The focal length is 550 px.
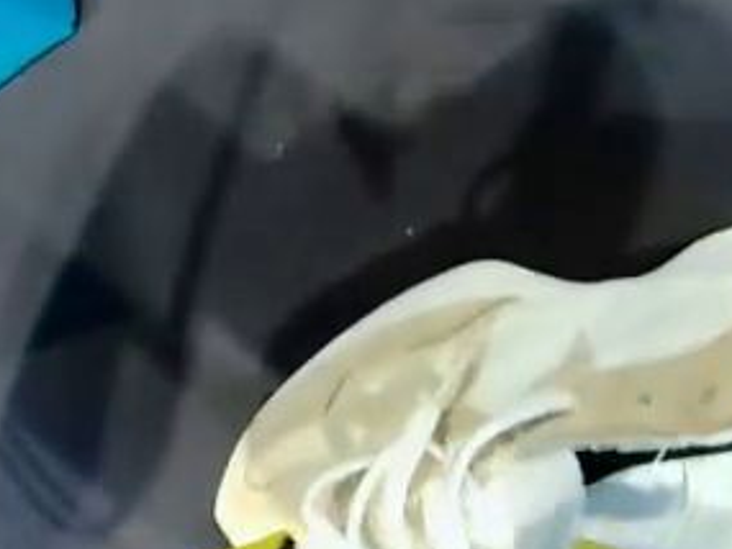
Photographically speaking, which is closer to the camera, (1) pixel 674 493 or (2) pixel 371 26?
(1) pixel 674 493

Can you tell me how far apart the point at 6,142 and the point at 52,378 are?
130 mm

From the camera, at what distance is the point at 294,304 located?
223 mm

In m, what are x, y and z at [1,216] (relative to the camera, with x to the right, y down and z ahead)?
(-0.200, -0.037, 0.248)

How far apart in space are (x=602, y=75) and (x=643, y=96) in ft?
0.059

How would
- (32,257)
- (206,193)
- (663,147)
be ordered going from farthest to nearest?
(32,257)
(206,193)
(663,147)

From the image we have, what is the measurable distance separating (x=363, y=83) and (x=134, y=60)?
108mm

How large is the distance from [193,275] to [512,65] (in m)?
0.156

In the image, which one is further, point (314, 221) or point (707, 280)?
point (314, 221)

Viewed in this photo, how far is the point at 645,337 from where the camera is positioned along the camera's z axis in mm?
128

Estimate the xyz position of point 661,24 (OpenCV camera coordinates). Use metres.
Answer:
(0.111, -0.102, 0.174)

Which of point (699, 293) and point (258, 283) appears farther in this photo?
point (258, 283)

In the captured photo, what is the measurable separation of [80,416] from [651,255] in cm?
28.7

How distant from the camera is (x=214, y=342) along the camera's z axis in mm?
233

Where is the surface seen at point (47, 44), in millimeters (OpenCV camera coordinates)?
(-161, -118, 221)

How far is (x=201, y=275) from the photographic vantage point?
22.9 cm

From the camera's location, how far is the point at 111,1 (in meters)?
0.215

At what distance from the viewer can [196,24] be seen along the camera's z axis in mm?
210

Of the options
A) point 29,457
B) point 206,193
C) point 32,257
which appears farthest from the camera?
point 29,457

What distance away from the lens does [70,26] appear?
218mm

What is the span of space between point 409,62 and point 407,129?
0.026 metres

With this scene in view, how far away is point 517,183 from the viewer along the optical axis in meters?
0.197

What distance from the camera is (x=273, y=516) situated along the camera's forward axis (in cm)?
16.0
